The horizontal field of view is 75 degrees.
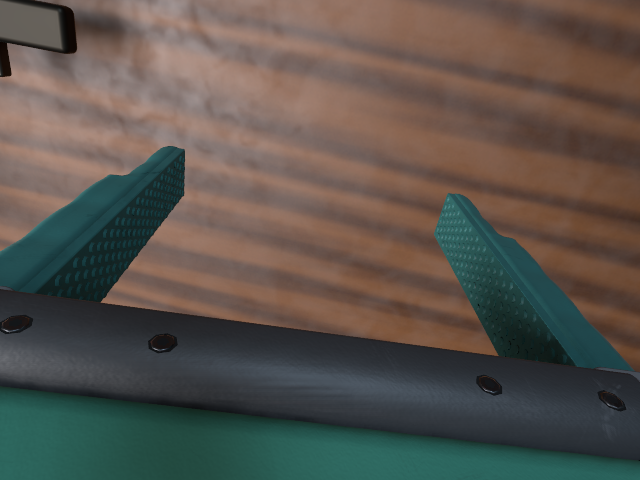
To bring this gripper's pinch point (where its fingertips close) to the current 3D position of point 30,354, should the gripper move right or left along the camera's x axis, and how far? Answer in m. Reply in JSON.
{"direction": "left", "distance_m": 0.043}

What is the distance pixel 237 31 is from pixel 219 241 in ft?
0.791

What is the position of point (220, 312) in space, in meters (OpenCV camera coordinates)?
(-0.138, 0.100, 0.572)

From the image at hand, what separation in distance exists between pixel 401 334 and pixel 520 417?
0.497 m

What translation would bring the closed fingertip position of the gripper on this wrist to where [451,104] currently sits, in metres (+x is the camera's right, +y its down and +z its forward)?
(0.136, -0.114, 0.213)

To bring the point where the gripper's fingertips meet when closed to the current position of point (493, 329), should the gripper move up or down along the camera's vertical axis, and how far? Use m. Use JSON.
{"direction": "down", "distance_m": 0.054}

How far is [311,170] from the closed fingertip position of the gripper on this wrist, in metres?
0.267

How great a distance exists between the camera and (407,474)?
56 millimetres

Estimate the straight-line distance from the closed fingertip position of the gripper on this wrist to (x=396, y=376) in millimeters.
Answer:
143

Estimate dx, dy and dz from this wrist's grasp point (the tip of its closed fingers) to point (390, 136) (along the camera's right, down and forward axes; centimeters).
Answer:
(7.7, -8.7, 23.4)

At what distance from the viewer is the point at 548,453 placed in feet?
0.212

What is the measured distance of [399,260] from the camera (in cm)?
50.4

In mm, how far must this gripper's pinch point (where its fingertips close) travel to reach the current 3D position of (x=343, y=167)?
263

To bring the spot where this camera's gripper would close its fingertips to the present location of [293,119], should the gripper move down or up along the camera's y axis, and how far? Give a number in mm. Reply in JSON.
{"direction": "up", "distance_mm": 106}

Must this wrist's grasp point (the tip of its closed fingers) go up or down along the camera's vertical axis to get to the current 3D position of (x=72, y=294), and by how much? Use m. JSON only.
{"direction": "down", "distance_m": 0.037}

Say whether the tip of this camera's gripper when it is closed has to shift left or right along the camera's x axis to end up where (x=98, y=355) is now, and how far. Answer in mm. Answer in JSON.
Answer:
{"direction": "left", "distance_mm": 33}

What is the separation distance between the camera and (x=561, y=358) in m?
0.108

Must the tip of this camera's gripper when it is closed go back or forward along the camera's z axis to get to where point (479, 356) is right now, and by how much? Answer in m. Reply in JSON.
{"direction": "back", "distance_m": 0.125}

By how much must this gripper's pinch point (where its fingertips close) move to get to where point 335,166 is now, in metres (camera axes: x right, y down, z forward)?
(0.019, -0.059, 0.255)
